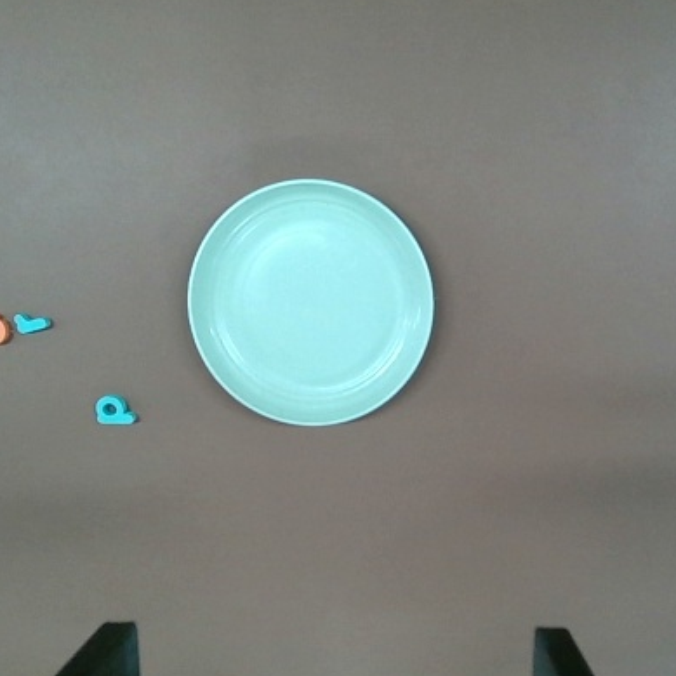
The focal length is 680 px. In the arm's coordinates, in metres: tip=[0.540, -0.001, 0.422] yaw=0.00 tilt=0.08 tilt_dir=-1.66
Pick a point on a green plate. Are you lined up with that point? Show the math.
Green plate: at (313, 301)
Spot straight below the gripper: (372, 370)
Error right in the image ≈ -0.048 m
Error up in the image ≈ 0.058 m
Image right, in the arm's axes = (cos(yaw), sin(yaw)) = (cos(0.00), sin(0.00)) = (1.000, 0.000)
Image up, in the arm's axes = (-sin(yaw), cos(yaw)) = (0.000, 1.000)
Move = error right × image right + error up × image up = -0.048 × (1.000, 0.000) + 0.058 × (0.000, 1.000) = (-0.048, 0.058) m
New position = tip + move = (0.540, -0.001) + (-0.048, 0.058) = (0.492, 0.057) m
Length of the move = √((-0.048)² + 0.058²) = 0.075 m
Lined up (within 0.02 m)? 0.075 ≥ 0.02, so no
